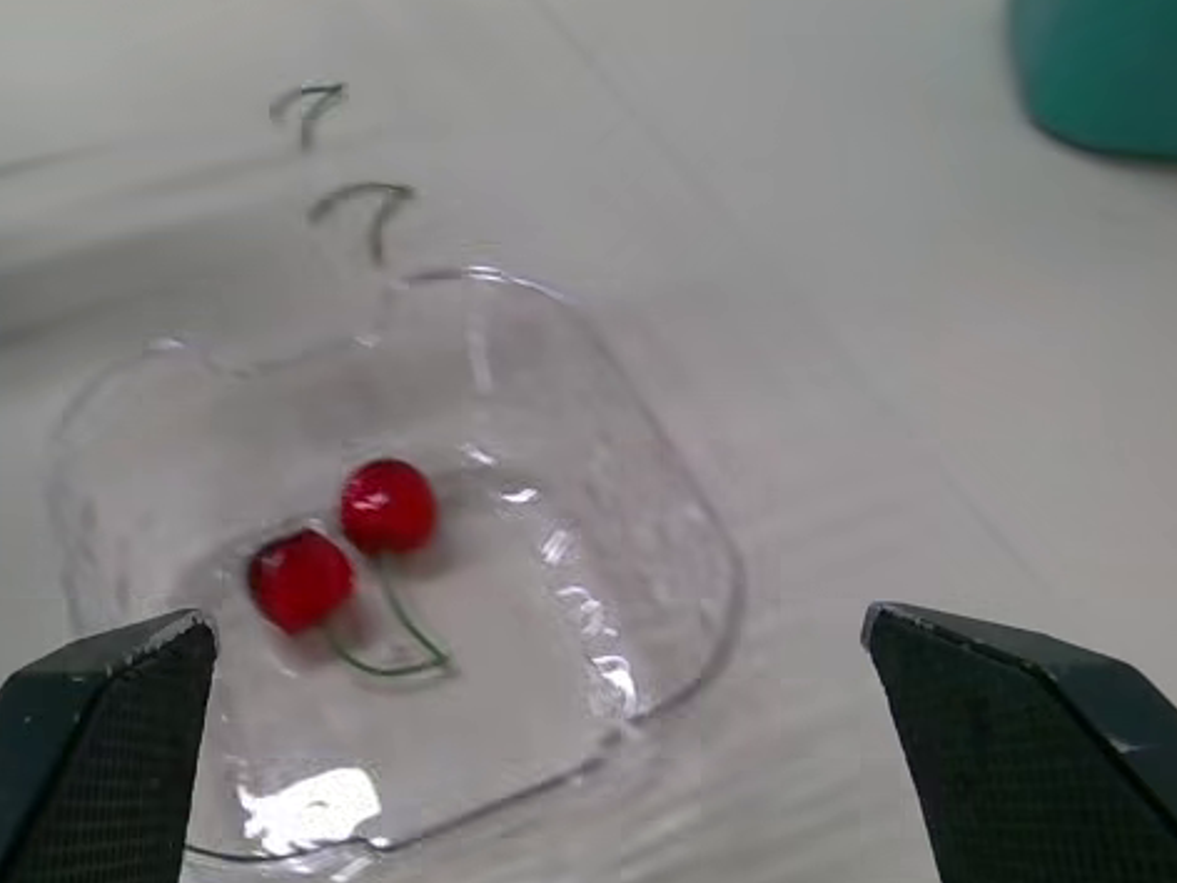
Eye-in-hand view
width of the red cherry at pixel (x=302, y=577)? A rough figure will do. Reply in plain English. Approximately 28 millimeters.
Tell me the distance from the camera to the red cherry at pixel (x=302, y=577). A rough figure will do. Reply in plain English. I'd estimate 283 millimeters.
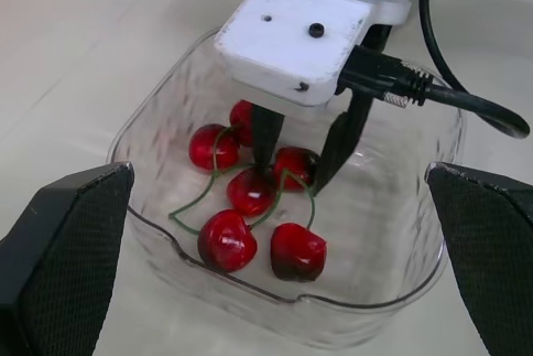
width of the glossy red cherry at pixel (x=251, y=193)? A rough figure will do. Reply in plain English. Approximately 26 millimeters.
Tell me the distance from the camera to the glossy red cherry at pixel (x=251, y=193). A rough figure will do. Reply in plain English. I'd estimate 243 millimeters.
